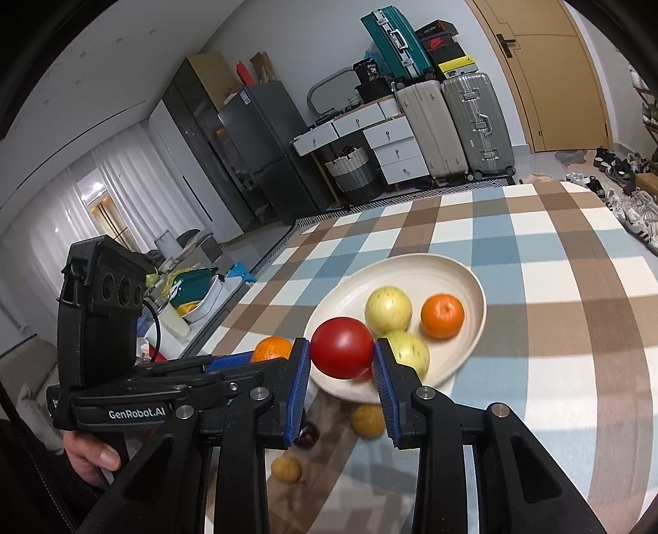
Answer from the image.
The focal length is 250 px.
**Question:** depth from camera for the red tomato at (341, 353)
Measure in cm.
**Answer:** around 11.1 cm

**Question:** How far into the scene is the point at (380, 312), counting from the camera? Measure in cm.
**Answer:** around 23.2 cm

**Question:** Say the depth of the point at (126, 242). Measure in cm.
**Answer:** around 276.2 cm

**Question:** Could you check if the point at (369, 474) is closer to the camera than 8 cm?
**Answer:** no

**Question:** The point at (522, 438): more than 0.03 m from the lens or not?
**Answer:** yes

